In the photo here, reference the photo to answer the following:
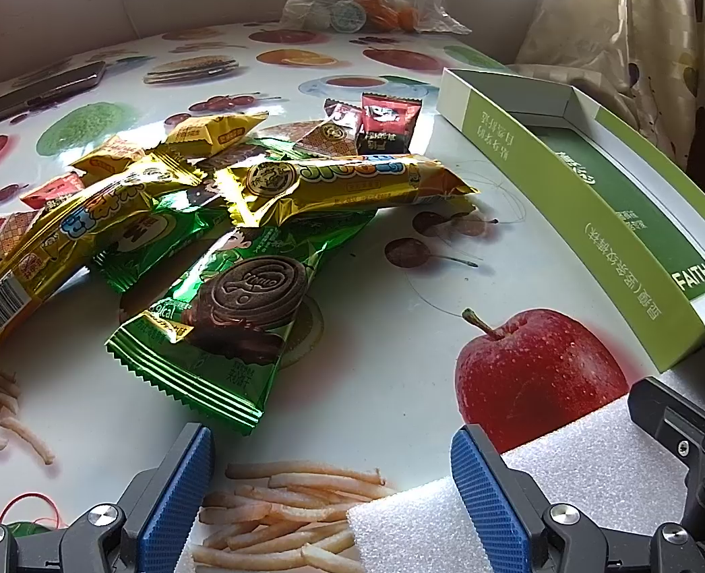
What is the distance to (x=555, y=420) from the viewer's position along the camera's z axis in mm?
135

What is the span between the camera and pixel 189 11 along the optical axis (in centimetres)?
48.8

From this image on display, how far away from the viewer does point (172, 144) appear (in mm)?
187

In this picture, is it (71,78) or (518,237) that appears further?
(71,78)

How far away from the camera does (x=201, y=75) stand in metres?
0.331

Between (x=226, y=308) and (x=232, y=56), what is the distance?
0.360m

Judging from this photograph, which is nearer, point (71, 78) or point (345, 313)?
point (345, 313)

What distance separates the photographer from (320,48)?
41.0 centimetres

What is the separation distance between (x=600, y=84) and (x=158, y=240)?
0.735 meters

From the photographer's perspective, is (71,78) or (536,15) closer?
(71,78)

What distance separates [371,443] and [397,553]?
0.122 feet

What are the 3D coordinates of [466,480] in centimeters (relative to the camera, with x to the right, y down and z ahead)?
(3.2, 5.2, 10.0)

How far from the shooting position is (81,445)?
0.358 feet

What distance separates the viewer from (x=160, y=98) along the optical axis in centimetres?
29.2

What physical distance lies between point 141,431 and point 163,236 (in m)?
0.081

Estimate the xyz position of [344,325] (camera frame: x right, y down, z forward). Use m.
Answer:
(-0.003, 0.015, 0.154)

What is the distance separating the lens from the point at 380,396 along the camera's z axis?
136mm

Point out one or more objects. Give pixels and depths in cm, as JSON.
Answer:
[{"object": "green cookie packet", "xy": [225, 304], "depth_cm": 13.2}, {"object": "dark phone", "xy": [42, 92], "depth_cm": 30.6}]
